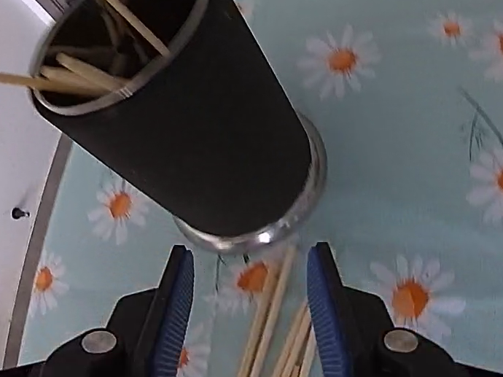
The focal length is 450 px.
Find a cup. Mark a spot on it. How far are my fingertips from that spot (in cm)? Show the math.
Where the fingertips would meet: pixel (251, 272), depth ≈ 12.9 cm
Cup: pixel (194, 117), depth ≈ 19.0 cm
Forward = object depth − fingertip depth = 19.0 − 12.9 = 6.1 cm
Right of the fingertips ≈ -2.4 cm
Down from the fingertips ≈ -5.0 cm
Straight-line distance = √(forward² + right² + down²) = √(6.1² + (-2.4)² + (-5.0)²) = 8.2 cm
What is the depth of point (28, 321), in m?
0.334
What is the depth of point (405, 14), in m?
0.335
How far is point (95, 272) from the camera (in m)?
0.330
